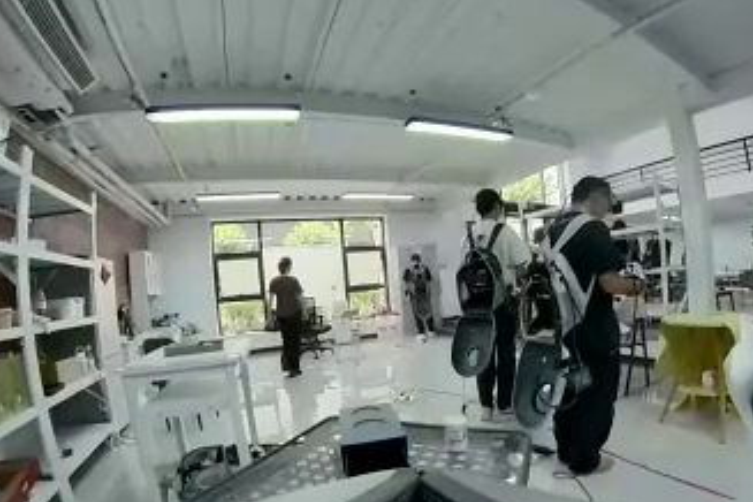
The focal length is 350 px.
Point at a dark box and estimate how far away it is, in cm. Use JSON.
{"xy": [371, 436], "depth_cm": 76.9}
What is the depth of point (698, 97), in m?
2.496
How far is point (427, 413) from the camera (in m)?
2.676
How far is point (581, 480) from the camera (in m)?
1.548
